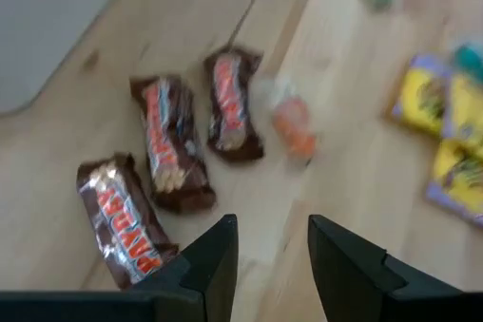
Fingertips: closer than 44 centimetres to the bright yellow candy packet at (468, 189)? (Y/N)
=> Y
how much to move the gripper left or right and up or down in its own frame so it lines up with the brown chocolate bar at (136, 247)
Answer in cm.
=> 7.0 left, then 3.9 down
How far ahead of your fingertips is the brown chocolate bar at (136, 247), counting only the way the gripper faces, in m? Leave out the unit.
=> 0.047
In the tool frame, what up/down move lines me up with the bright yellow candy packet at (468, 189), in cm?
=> 3.5 down
